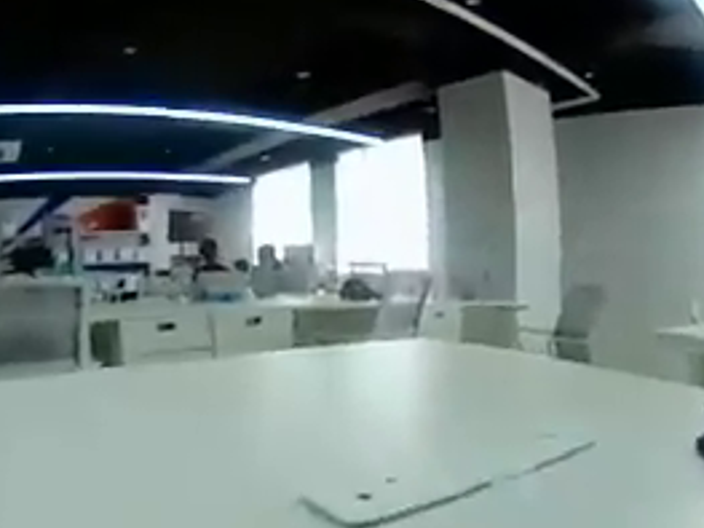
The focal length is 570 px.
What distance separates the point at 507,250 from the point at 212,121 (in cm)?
315.5

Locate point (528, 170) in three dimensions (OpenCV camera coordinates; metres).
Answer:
(1.422, -0.794, 4.345)

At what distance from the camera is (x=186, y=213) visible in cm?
528.9

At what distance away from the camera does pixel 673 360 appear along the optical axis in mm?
4374

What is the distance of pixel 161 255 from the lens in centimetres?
523.0

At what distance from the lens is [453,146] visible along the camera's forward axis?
15.316 ft

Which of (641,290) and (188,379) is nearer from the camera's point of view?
(188,379)

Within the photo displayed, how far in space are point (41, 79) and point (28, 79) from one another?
0.357 feet

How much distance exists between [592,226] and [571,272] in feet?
1.667

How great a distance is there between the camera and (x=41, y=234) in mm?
5341

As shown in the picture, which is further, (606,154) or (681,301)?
(606,154)

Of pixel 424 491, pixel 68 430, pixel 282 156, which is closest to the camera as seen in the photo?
pixel 424 491

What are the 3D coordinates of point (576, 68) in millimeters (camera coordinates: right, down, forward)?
(2006, -1778, 4467)

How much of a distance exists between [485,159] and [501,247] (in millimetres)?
717

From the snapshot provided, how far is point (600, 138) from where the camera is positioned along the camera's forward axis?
16.872 feet

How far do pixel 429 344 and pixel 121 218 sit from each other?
5.222m

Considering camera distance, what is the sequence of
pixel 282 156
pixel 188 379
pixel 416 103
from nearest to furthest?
pixel 188 379 → pixel 416 103 → pixel 282 156

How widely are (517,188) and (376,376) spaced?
3.773 metres

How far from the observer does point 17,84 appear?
3846mm

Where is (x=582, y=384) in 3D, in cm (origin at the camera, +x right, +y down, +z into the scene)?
(32.7, 14.6, 73.1)

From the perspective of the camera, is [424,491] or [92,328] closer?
[424,491]

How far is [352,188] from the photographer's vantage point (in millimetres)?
6929

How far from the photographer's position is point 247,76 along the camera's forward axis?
468.0 cm
